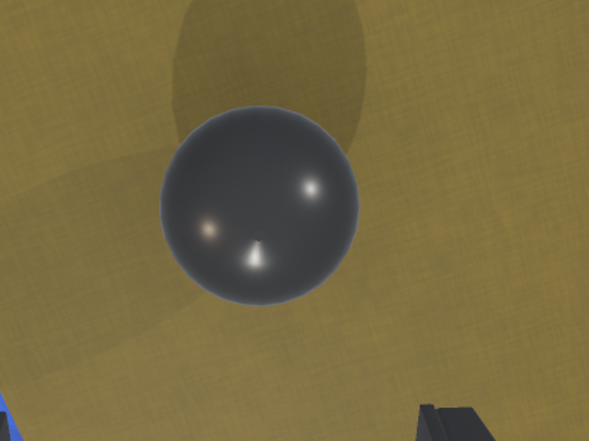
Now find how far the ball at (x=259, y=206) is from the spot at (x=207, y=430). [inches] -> around 4.4 in
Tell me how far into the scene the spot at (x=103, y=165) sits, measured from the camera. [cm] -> around 26.5 cm
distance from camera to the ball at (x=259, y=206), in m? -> around 0.213 m
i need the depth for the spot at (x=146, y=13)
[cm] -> around 25.3 cm
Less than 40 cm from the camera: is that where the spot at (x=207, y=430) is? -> yes
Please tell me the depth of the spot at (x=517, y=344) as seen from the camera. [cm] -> around 28.7 cm
